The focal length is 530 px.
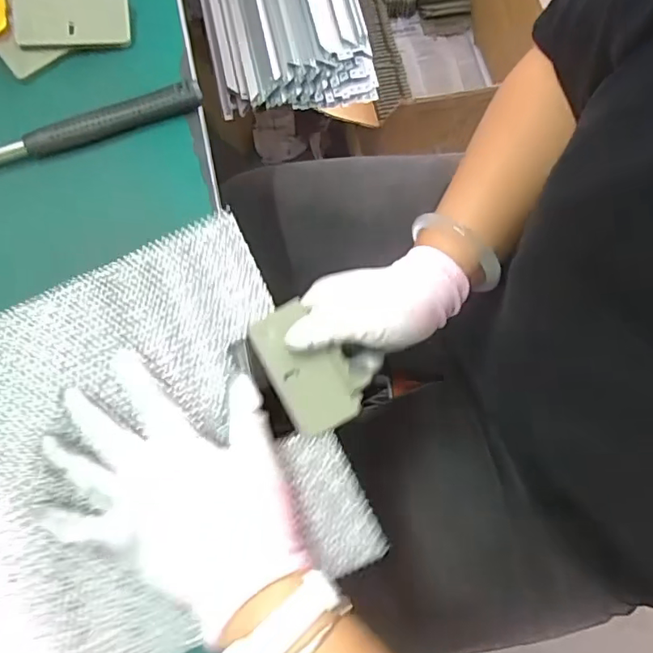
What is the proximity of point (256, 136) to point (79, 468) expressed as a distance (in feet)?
3.214

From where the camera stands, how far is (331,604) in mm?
278

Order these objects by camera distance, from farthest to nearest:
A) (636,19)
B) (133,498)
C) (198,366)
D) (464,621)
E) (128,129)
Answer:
(464,621) > (128,129) > (198,366) > (133,498) > (636,19)

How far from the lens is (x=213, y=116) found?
3.710 feet

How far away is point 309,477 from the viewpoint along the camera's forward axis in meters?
0.345

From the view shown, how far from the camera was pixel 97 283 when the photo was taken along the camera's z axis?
1.205ft

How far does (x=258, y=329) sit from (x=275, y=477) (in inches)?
3.84

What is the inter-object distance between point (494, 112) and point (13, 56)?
0.374m

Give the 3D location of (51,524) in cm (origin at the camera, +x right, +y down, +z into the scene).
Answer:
(-16.8, 12.1, 32.5)

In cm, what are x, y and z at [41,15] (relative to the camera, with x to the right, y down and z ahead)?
(-21.6, -23.5, 39.3)

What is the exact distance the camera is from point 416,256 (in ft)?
1.261

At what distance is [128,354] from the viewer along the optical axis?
1.177ft

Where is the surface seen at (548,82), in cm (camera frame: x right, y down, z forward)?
(15.9, -17.5, 38.2)

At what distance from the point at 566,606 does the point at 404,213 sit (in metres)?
0.384

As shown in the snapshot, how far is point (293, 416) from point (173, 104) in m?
0.249

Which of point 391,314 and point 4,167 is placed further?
point 4,167

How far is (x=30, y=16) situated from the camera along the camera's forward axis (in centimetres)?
39.1

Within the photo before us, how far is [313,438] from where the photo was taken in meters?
0.348

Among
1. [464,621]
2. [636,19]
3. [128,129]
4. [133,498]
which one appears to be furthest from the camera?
[464,621]

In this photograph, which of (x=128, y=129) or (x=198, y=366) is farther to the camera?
(x=128, y=129)

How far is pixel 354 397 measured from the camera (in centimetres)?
34.9

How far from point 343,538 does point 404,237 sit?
0.304 meters

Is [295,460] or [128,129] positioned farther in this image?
[128,129]
